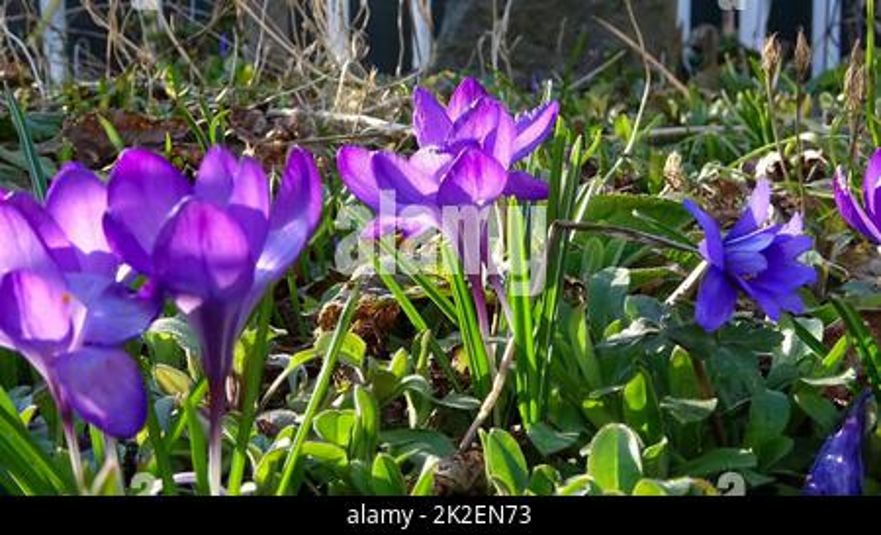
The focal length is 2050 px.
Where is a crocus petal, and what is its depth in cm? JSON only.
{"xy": [290, 216], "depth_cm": 58.1}
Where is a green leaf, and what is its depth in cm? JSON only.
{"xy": [719, 463], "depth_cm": 68.6}
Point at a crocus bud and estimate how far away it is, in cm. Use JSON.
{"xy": [840, 457], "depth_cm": 64.4}
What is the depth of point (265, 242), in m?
0.58
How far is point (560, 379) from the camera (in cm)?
72.1
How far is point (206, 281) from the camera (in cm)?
55.3
